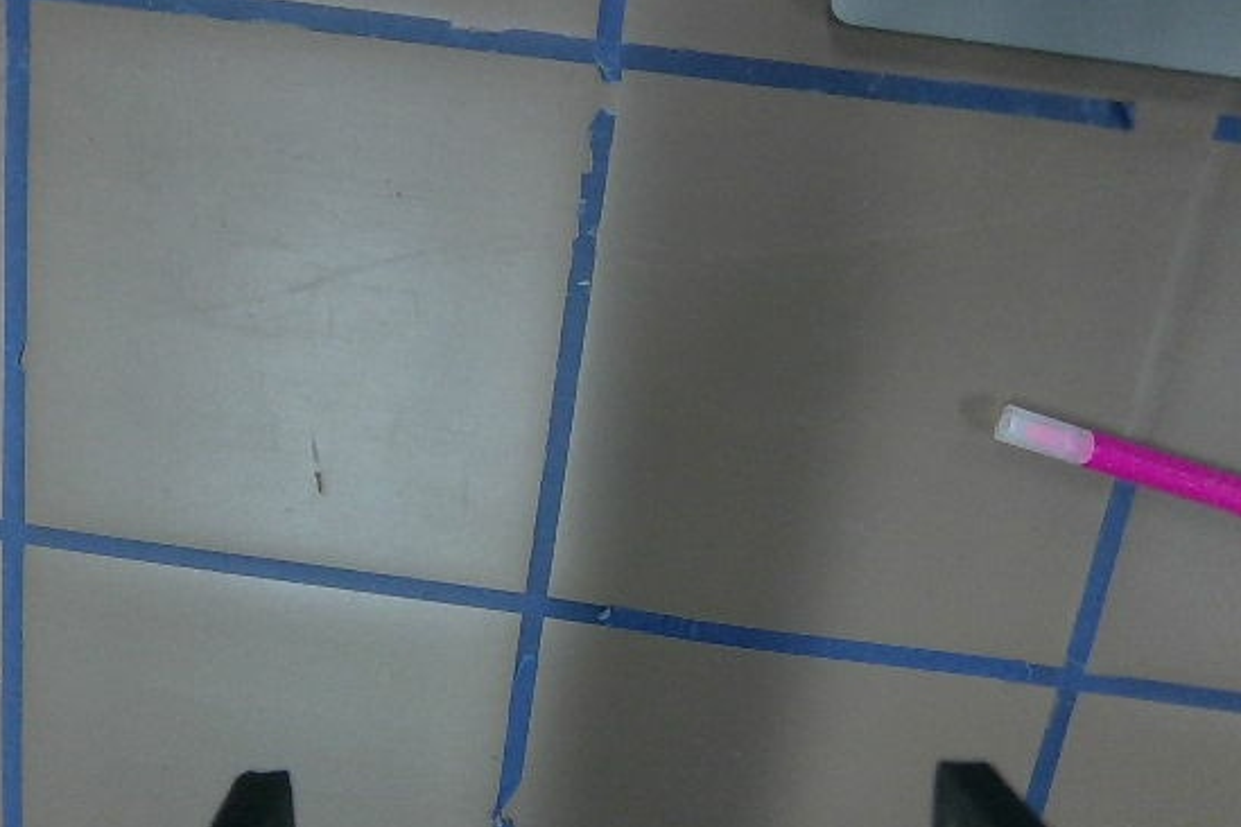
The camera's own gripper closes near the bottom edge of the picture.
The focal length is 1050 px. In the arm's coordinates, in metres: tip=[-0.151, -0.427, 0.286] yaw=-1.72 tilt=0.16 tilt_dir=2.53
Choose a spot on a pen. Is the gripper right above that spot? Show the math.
Pen: pixel (1120, 457)
Where the gripper would land: (603, 379)
Offset right in the image ≈ 0.211 m
Offset up in the image ≈ -0.029 m
Image right, in the arm's axes = (cos(yaw), sin(yaw)) = (cos(-1.72), sin(-1.72)) = (-0.149, -0.989)
Image up, in the arm's axes = (-sin(yaw), cos(yaw)) = (0.989, -0.149)
Move = offset right × image right + offset up × image up = 0.211 × (-0.149, -0.989) + (-0.029) × (0.989, -0.149) = (-0.060, -0.204) m
Target = tip + move = (-0.151, -0.427) + (-0.060, -0.204) = (-0.211, -0.631) m
Distance to move = √((-0.060)² + (-0.204)²) = 0.213 m
Lined up (within 0.02 m)? 0.213 ≥ 0.02, so no
